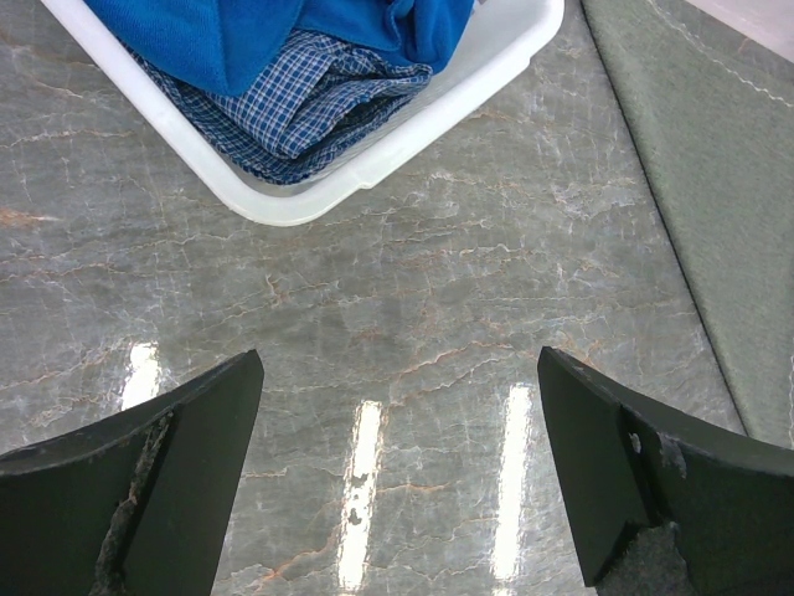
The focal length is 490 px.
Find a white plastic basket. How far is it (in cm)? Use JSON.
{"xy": [505, 34], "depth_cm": 32.1}
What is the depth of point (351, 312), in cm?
35.5
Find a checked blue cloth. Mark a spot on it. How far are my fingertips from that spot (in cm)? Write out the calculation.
Where the fingertips would meet: at (398, 360), depth ≈ 14.9 cm
Checked blue cloth: at (326, 92), depth ≈ 28.7 cm
Ahead = object depth − fingertip depth = 28.7 − 14.9 = 13.8 cm
Right of the fingertips ≈ -4.4 cm
Down from the fingertips ≈ -14.1 cm
Distance = √(ahead² + right² + down²) = √(13.8² + (-4.4)² + (-14.1)²) = 20.2 cm
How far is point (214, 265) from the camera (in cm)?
32.1
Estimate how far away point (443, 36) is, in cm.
32.0
